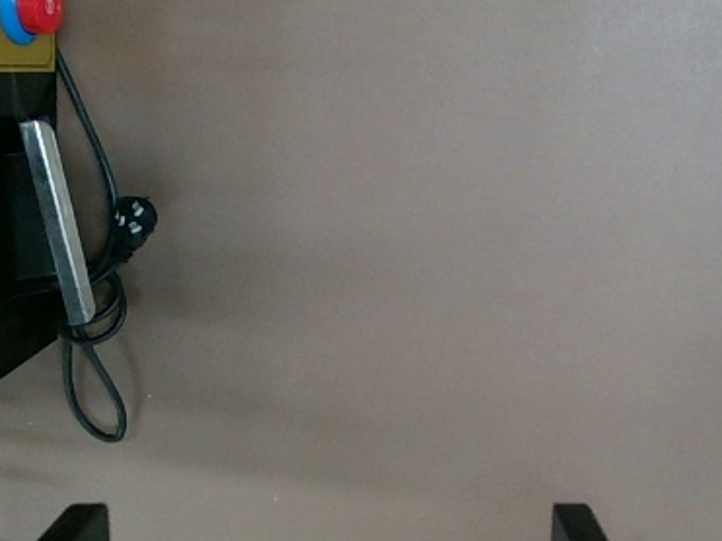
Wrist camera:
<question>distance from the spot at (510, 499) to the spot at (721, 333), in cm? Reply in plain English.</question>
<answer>distance from the spot at (510, 499) to the spot at (721, 333) is roughly 22.3 centimetres</answer>
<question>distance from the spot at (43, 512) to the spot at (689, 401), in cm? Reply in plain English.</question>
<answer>distance from the spot at (43, 512) to the spot at (689, 401) is roughly 59.6 centimetres</answer>
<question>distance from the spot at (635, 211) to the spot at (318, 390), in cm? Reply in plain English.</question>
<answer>distance from the spot at (635, 211) to the spot at (318, 390) is roughly 29.6 centimetres</answer>
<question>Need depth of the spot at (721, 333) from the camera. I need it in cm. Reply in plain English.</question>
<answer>The distance between the lens and the spot at (721, 333) is 58.6 centimetres.</answer>
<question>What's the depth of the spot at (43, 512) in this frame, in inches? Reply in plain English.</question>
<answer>The distance between the lens and the spot at (43, 512) is 29.1 inches.</answer>
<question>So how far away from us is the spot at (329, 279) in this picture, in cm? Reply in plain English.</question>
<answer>The spot at (329, 279) is at a depth of 61.5 centimetres.</answer>
